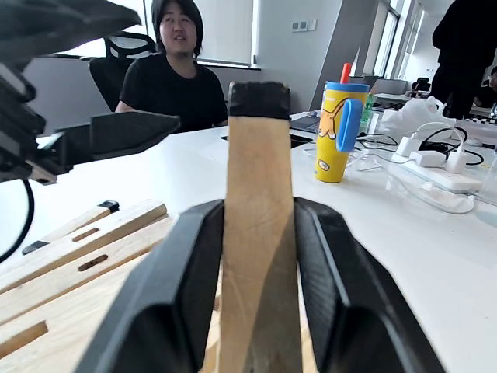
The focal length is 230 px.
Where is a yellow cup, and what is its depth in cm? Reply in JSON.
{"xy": [344, 101], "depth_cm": 45.9}
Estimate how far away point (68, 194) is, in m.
0.415
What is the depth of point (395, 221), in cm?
40.8
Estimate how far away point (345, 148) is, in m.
0.459
